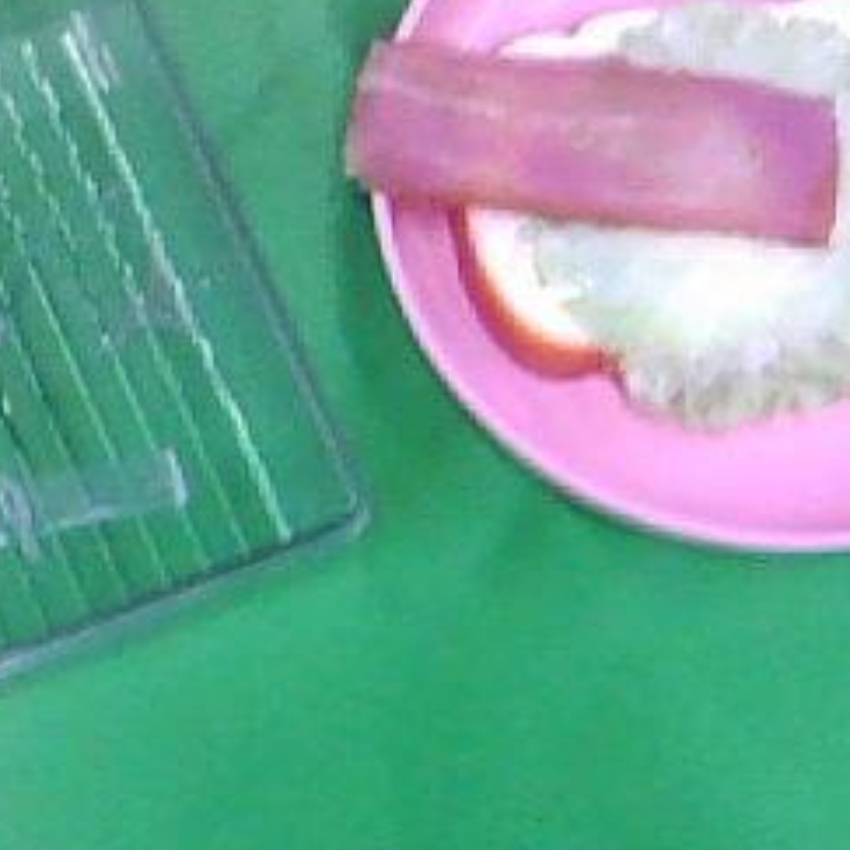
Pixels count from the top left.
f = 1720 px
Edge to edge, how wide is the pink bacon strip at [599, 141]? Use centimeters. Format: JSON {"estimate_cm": 4.3}
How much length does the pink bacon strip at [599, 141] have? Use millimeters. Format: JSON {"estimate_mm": 125}
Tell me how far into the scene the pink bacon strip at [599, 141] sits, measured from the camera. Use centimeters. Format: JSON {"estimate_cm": 44.1}
